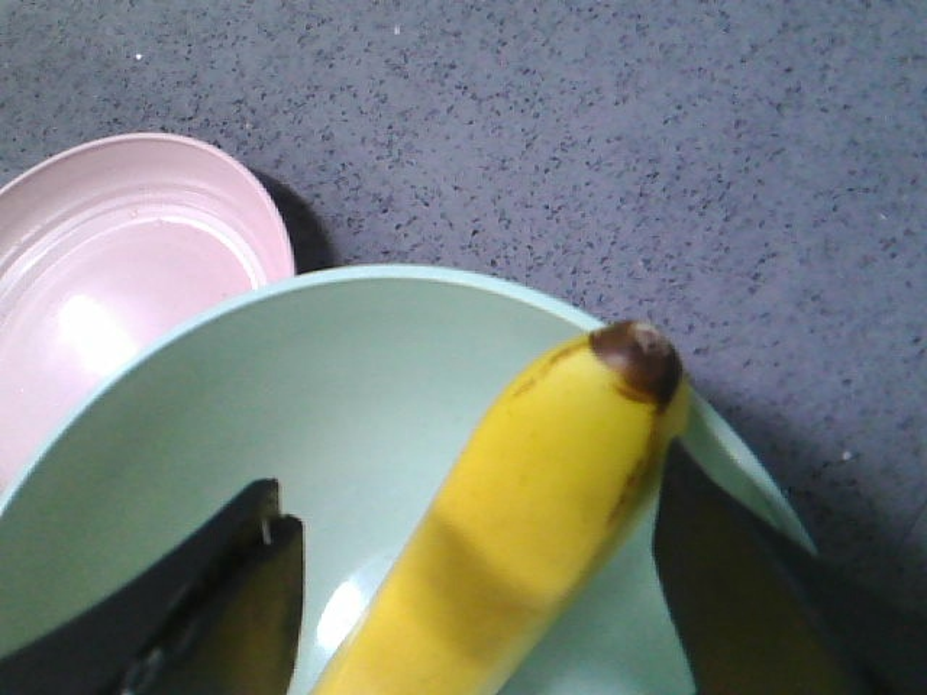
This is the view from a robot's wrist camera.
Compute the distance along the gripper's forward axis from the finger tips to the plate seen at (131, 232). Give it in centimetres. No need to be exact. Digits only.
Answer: 22
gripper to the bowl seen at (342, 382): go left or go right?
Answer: left
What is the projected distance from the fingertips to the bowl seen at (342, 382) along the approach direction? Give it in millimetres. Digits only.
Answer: 85
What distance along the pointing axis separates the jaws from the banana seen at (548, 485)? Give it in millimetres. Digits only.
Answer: 13
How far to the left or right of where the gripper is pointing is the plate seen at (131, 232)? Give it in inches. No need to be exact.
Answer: 6 left
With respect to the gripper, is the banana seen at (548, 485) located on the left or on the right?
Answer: right
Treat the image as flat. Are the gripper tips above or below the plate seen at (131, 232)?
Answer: below
